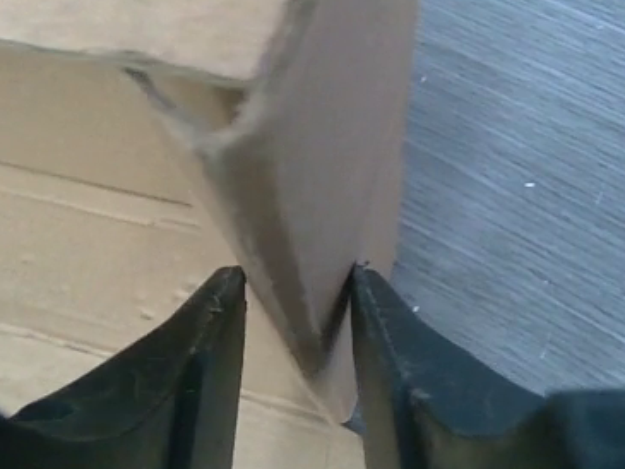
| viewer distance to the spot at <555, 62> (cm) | 23.7 |
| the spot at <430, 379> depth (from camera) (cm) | 8.5 |
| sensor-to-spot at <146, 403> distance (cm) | 7.7 |
